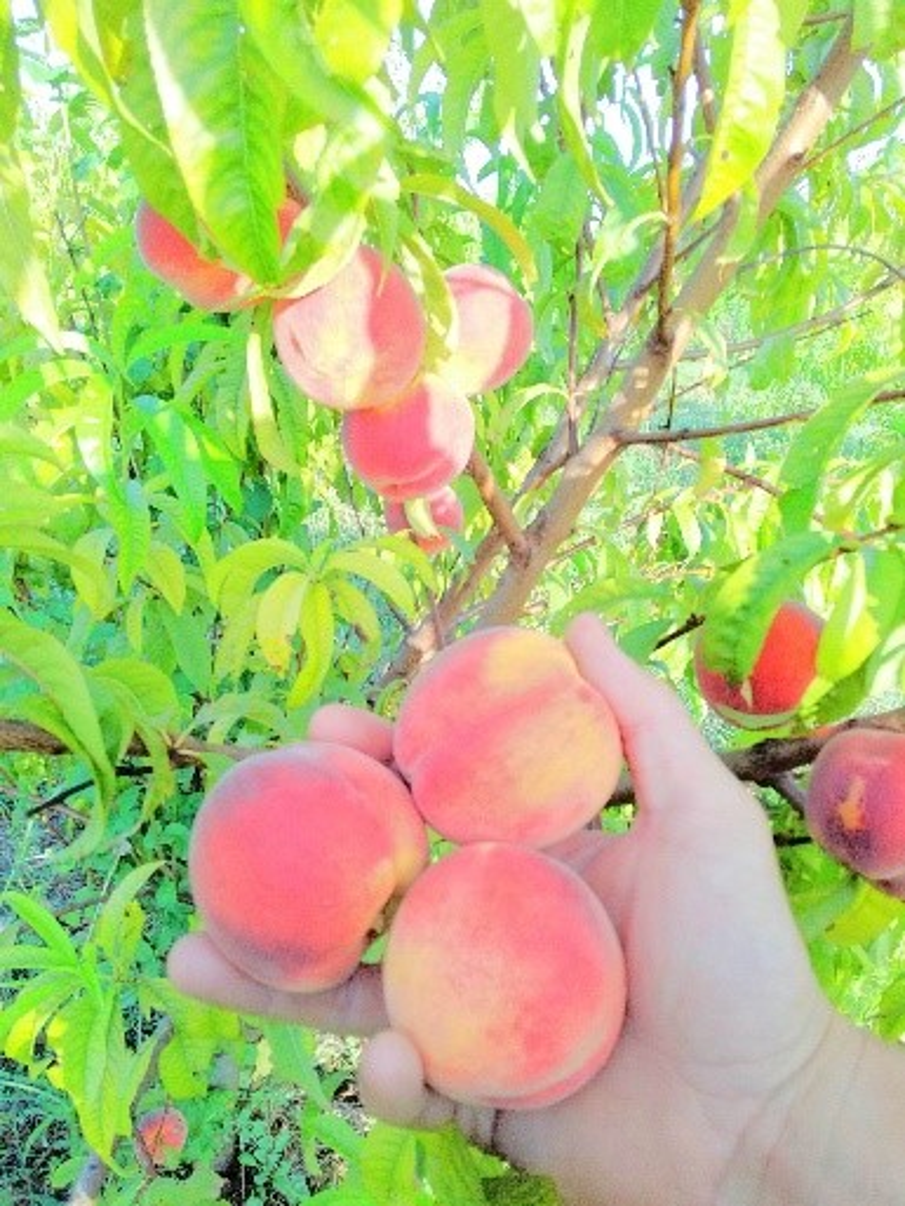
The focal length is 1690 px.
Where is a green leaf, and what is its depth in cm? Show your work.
Location: (95, 1068)
Edges: (83, 995), (109, 1157)
Apparent span = sqrt((109 - 83)^2 + (1157 - 995)^2) = 164 px
Physical span ≈ 6.3 cm
Distance = focal length * physical span / apparent span = 1690 * 6.3 / 164 = 64.9 cm
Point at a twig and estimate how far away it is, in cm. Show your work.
Location: (497, 506)
Edges: (473, 452), (523, 560)
Apparent span = sqrt((523 - 473)^2 + (560 - 452)^2) = 119 px
Physical span ≈ 5.4 cm
Distance = focal length * physical span / apparent span = 1690 * 5.4 / 119 = 76.7 cm
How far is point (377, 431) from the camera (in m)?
0.703
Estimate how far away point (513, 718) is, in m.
0.578
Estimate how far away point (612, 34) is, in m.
0.498
